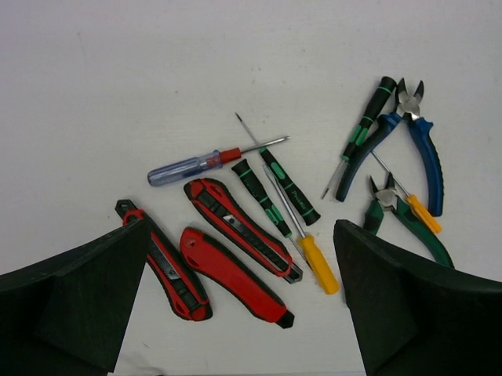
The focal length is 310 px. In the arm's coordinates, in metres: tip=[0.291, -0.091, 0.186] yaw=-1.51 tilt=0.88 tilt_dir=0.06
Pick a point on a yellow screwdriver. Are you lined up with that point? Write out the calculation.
Yellow screwdriver: at (419, 209)
Going straight down, the gripper lands at: (249, 205)
Error right in the image ≈ 0.184 m
Error up in the image ≈ -0.005 m
Image right, in the arm's axes = (cos(yaw), sin(yaw)) = (cos(-1.51), sin(-1.51)) = (0.061, -0.998)
Image up, in the arm's axes = (-sin(yaw), cos(yaw)) = (0.998, 0.061)
Move = error right × image right + error up × image up = 0.184 × (0.061, -0.998) + (-0.005) × (0.998, 0.061) = (0.006, -0.184) m
Goal = tip + move = (0.291, -0.091) + (0.006, -0.184) = (0.297, -0.275) m
Distance to move = √(0.006² + (-0.184)²) = 0.184 m
Lined up (within 0.02 m)? 0.184 ≥ 0.02, so no
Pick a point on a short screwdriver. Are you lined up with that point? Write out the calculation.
Short screwdriver: at (194, 166)
Going straight down, the gripper lands at: (249, 205)
Error right in the image ≈ -0.058 m
Error up in the image ≈ 0.043 m
Image right, in the arm's axes = (cos(yaw), sin(yaw)) = (cos(-1.51), sin(-1.51)) = (0.061, -0.998)
Image up, in the arm's axes = (-sin(yaw), cos(yaw)) = (0.998, 0.061)
Move = error right × image right + error up × image up = -0.058 × (0.061, -0.998) + 0.043 × (0.998, 0.061) = (0.039, 0.061) m
Goal = tip + move = (0.291, -0.091) + (0.039, 0.061) = (0.330, -0.030) m
Distance to move = √(0.039² + 0.061²) = 0.072 m
Lined up (within 0.02 m)? 0.072 ≥ 0.02, so no
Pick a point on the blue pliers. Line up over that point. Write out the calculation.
Blue pliers: at (406, 110)
Going straight down, the gripper lands at: (249, 205)
Error right in the image ≈ 0.166 m
Error up in the image ≈ 0.100 m
Image right, in the arm's axes = (cos(yaw), sin(yaw)) = (cos(-1.51), sin(-1.51)) = (0.061, -0.998)
Image up, in the arm's axes = (-sin(yaw), cos(yaw)) = (0.998, 0.061)
Move = error right × image right + error up × image up = 0.166 × (0.061, -0.998) + 0.100 × (0.998, 0.061) = (0.110, -0.160) m
Goal = tip + move = (0.291, -0.091) + (0.110, -0.160) = (0.401, -0.251) m
Distance to move = √(0.110² + (-0.160)²) = 0.194 m
Already lined up (within 0.02 m)? 0.194 ≥ 0.02, so no
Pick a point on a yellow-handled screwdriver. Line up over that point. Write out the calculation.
Yellow-handled screwdriver: at (316, 260)
Going straight down, the gripper lands at: (249, 205)
Error right in the image ≈ 0.072 m
Error up in the image ≈ -0.059 m
Image right, in the arm's axes = (cos(yaw), sin(yaw)) = (cos(-1.51), sin(-1.51)) = (0.061, -0.998)
Image up, in the arm's axes = (-sin(yaw), cos(yaw)) = (0.998, 0.061)
Move = error right × image right + error up × image up = 0.072 × (0.061, -0.998) + (-0.059) × (0.998, 0.061) = (-0.054, -0.075) m
Goal = tip + move = (0.291, -0.091) + (-0.054, -0.075) = (0.237, -0.166) m
Distance to move = √((-0.054)² + (-0.075)²) = 0.092 m
Already lined up (within 0.02 m)? 0.092 ≥ 0.02, so no
